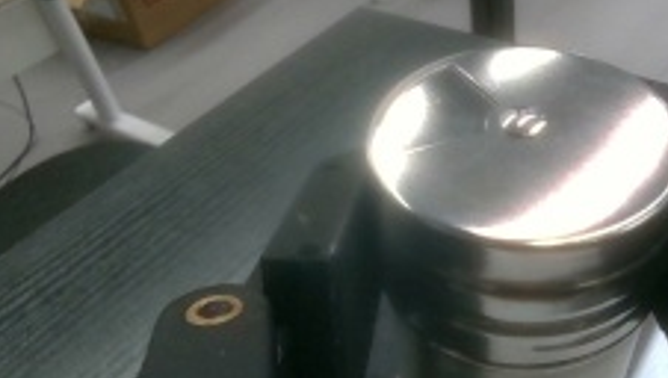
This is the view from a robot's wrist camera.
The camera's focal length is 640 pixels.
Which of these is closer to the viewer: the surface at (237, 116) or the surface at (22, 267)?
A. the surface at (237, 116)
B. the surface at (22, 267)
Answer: B
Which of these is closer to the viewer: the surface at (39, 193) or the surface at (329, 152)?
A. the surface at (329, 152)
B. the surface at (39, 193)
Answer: A
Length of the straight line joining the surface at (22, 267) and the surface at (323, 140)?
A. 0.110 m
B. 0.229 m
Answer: A
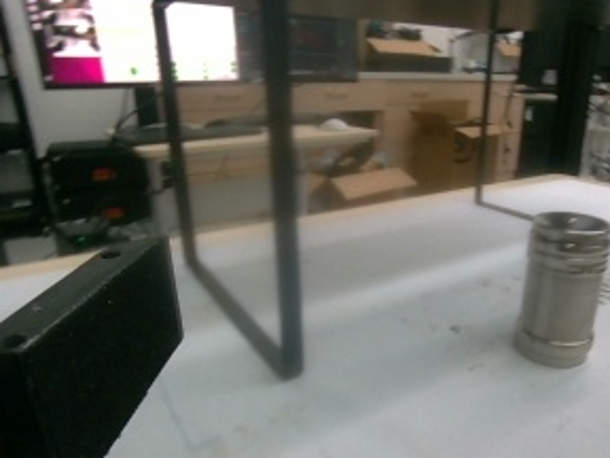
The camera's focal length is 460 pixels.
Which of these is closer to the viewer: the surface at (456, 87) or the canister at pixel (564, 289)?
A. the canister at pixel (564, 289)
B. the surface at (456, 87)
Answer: A
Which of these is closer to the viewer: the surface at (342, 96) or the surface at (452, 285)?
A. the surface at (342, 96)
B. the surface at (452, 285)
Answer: B
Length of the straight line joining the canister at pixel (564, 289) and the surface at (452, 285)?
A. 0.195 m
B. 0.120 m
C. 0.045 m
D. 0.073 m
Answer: B
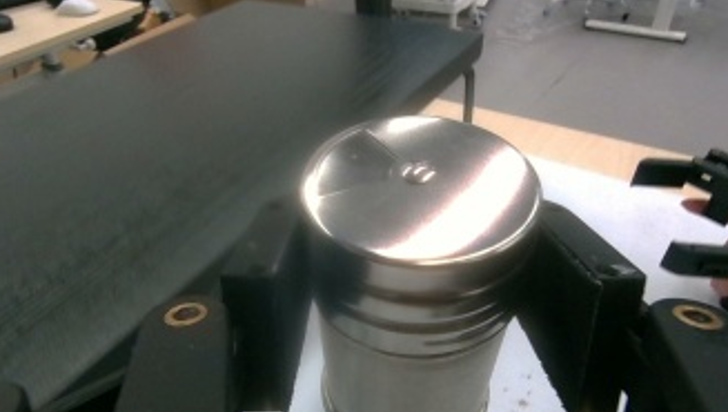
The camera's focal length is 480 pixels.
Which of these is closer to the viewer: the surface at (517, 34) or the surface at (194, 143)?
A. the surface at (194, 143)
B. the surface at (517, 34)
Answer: A
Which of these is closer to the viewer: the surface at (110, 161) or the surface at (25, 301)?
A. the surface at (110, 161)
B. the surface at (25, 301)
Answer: B
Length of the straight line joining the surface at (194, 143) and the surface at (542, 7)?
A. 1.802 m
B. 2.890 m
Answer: B
